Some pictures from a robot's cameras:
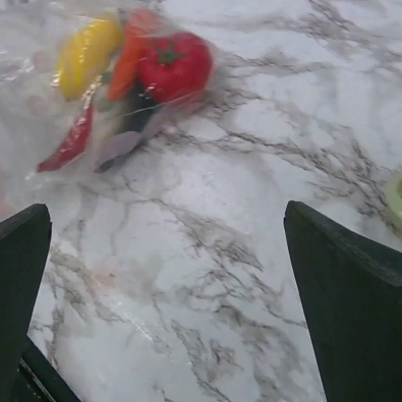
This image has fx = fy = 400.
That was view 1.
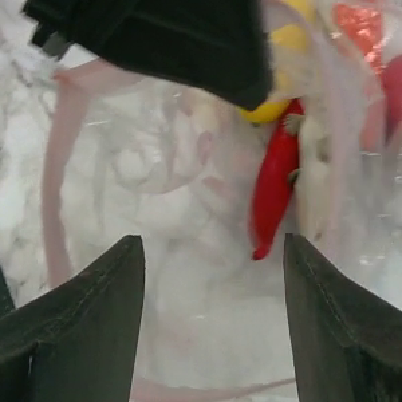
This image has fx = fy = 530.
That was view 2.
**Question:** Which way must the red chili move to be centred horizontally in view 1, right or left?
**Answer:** Right

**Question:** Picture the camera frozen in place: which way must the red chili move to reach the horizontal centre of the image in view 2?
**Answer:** Left

